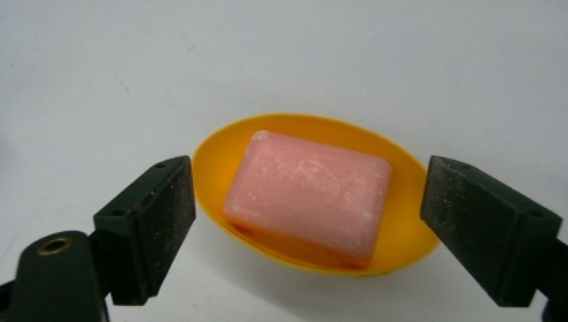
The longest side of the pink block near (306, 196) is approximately 0.07 meters.
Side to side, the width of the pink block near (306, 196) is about 0.05 meters.
